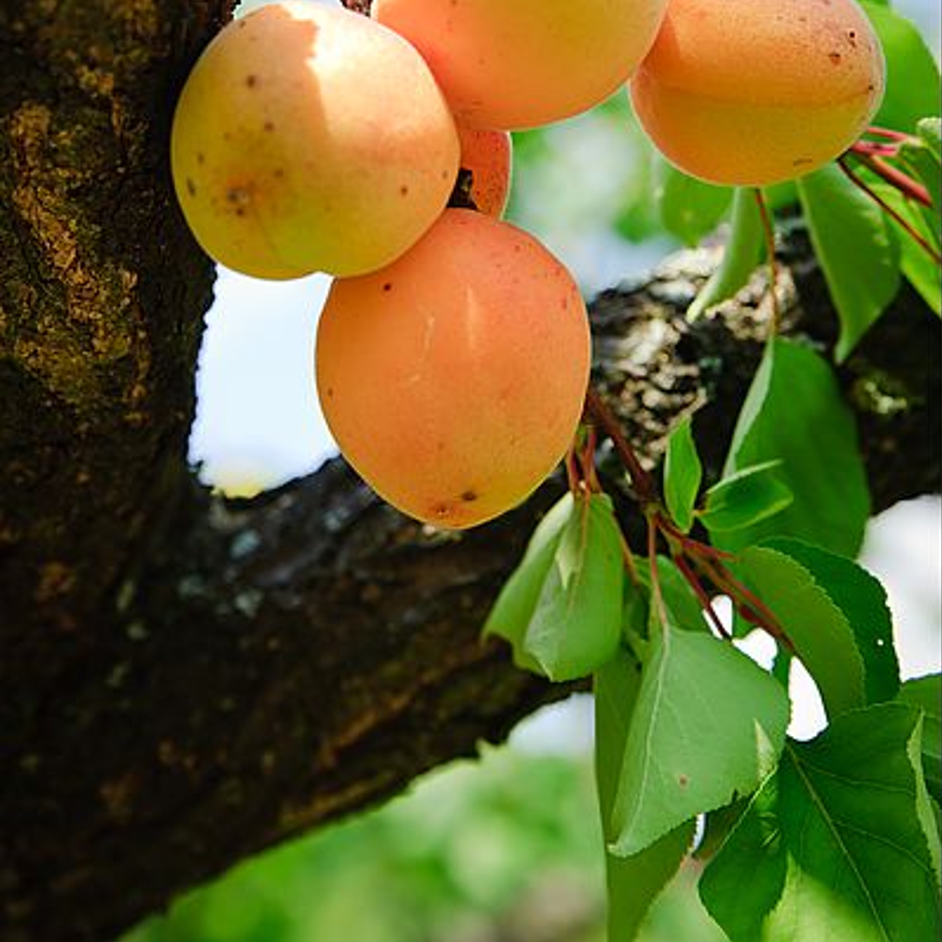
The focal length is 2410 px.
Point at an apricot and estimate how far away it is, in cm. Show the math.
Pixel: (456, 369)
Edges: (416, 518), (496, 223)
Apparent size = √((496 - 416)² + (518 - 223)²) = 306 px
Actual size ≈ 4.8 cm
Distance from the camera = focal length · actual size / apparent size = 2410 · 4.8 / 306 = 37.8 cm
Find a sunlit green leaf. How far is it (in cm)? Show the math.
Pixel: (695, 735)
Edges: (631, 853), (740, 650)
Apparent size = √((740 - 631)² + (853 - 650)²) = 230 px
Actual size ≈ 3.9 cm
Distance from the camera = focal length · actual size / apparent size = 2410 · 3.9 / 230 = 40.9 cm
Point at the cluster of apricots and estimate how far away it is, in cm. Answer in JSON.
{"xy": [449, 109], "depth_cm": 38.1}
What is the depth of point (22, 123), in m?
0.376
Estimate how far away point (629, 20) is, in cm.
38.1
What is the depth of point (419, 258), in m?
0.376
